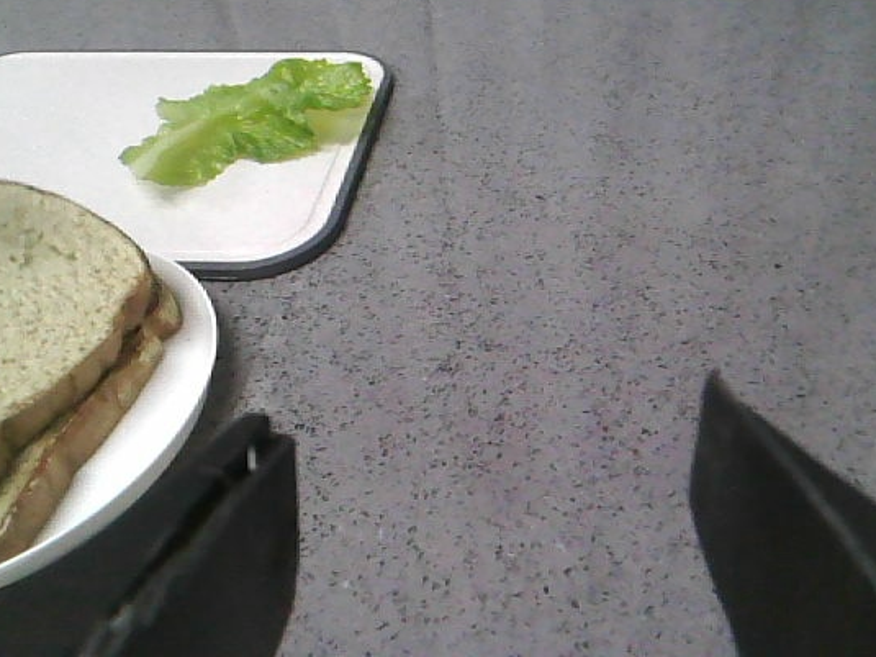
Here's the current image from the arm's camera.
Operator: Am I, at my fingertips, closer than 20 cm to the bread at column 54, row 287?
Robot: No.
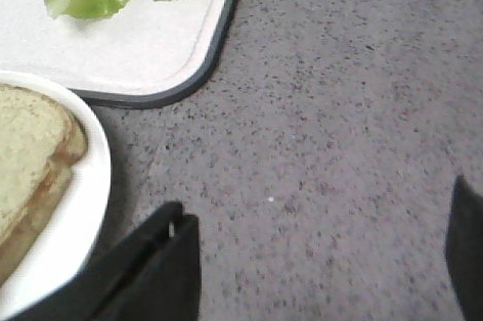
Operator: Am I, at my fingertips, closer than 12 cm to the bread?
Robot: No.
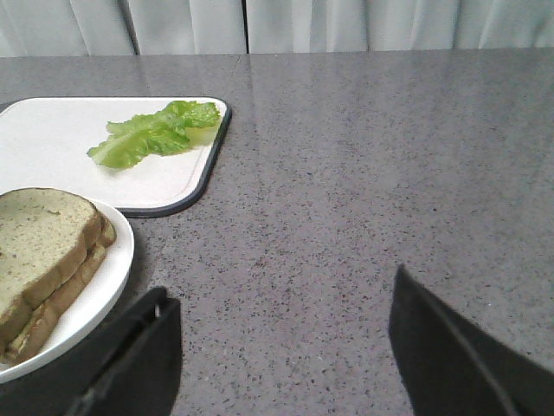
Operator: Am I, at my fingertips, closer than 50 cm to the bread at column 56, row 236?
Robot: Yes.
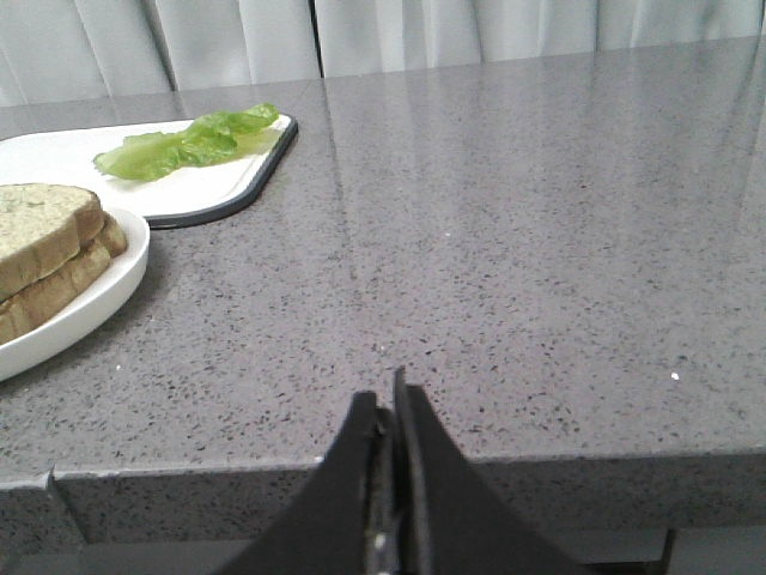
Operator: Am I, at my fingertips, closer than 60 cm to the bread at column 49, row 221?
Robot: Yes.
